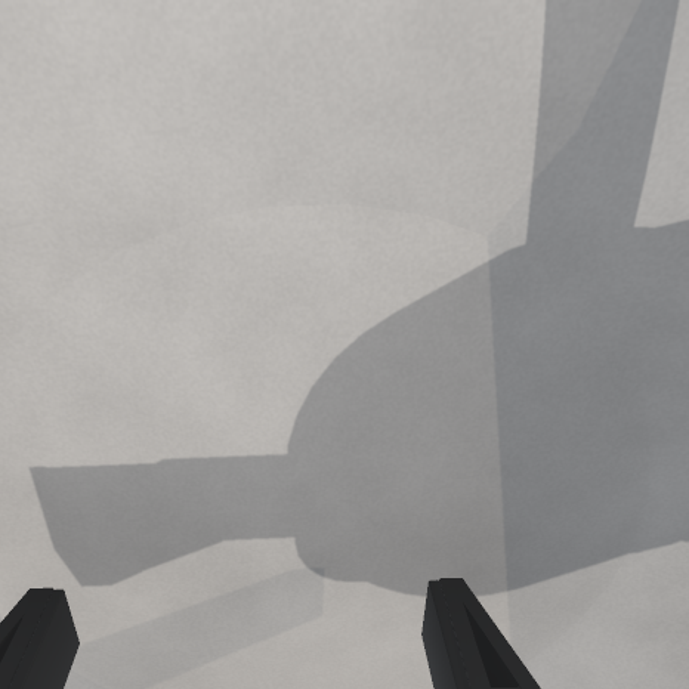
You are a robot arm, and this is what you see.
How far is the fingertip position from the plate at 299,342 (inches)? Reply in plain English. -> The distance from the fingertips to the plate at 299,342 is 2.2 inches.
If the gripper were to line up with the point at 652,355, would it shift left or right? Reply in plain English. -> To reach the point at 652,355, the hand has to go right.
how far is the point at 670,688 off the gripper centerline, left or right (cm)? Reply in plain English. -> The left/right displacement of the point at 670,688 relative to the tool tip is 10.1 centimeters right.
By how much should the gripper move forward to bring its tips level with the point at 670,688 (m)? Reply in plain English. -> Along the gripper's pointing direction, the point at 670,688 lies ahead of the fingertips by 0.008 meters.
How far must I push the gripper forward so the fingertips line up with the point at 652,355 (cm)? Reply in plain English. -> Counting only the direction the gripper points, the point at 652,355 is ahead of the jaw tips by 1.3 centimeters.
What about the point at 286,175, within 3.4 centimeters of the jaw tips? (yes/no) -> no
